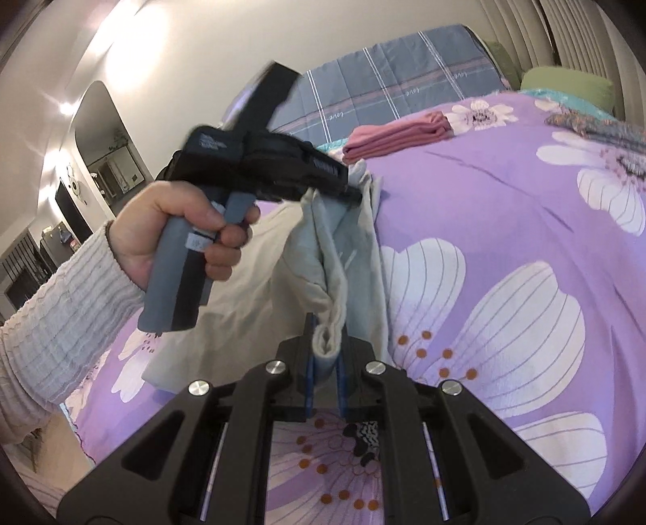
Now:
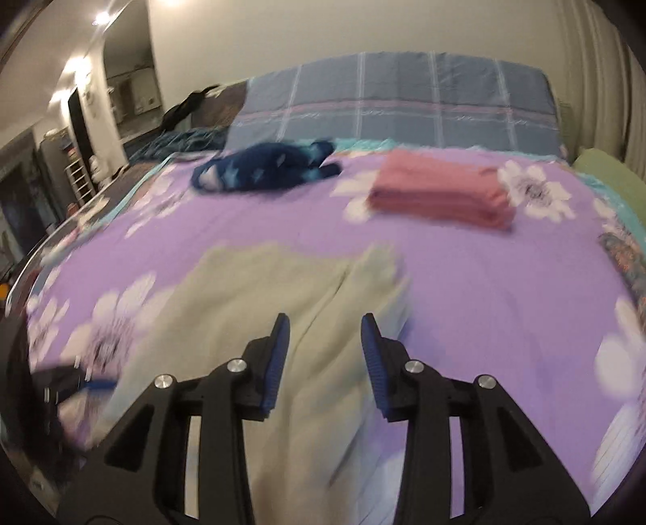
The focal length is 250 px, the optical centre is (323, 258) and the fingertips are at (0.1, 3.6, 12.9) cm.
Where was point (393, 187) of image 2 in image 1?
[359, 142]
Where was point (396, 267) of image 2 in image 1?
[370, 174]
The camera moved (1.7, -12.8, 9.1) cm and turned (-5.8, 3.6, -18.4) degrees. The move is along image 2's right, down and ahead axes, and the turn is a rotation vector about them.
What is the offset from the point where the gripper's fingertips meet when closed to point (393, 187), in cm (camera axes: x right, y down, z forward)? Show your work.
In image 1: (359, 142)
Lens distortion: too large to triangulate
Depth ≈ 29.7 cm
Right of the camera ≈ 8.8 cm
Down from the camera ≈ -8.8 cm
From the fingertips = (right, down, depth) - fingertips = (8.8, -8.8, 29.7) - (0.1, 3.6, 12.9) = (8.7, -12.4, 16.8) cm
If I closed now, would that point be between the fingertips? no
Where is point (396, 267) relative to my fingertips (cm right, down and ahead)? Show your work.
In image 1: (370, 174)
Lens distortion: small
Without the rotation = (370, 174) rotated by (5.8, -3.6, 18.4) degrees = (384, 164)
Disparity in y = 164 - 267 = -103 px
Pixels from centre = 164 - 258 = -94 px
Depth = (focal length · move down - pixels from centre · move ahead) / disparity = (250 · (-12.8) - (-94) · 9.1) / (-103) = (-3200 - (-855.4)) / (-103) = -2344.6 / (-103) = 22.8 cm
Right of the camera ≈ 6.8 cm
Down from the camera ≈ 0.9 cm
From the fingertips = (right, down, depth) - fingertips = (6.8, 0.9, 22.8) - (0.1, 3.6, 12.9) = (6.7, -2.7, 9.9) cm
If I closed now, would that point be between the fingertips? no
